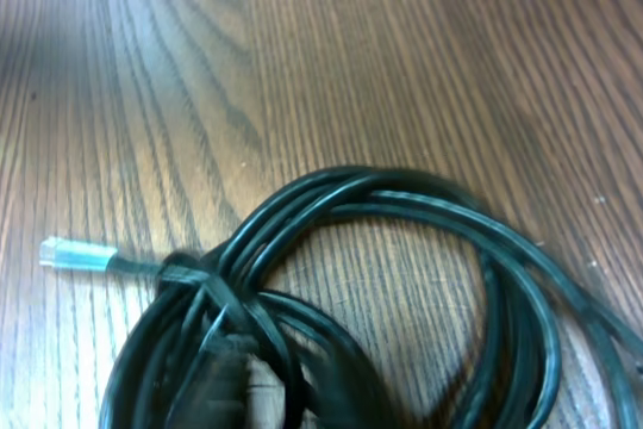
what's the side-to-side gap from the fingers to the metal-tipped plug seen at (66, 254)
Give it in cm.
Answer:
Left: 9.3 centimeters.
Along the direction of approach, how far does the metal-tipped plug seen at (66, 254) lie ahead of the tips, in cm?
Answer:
6.4 centimeters.
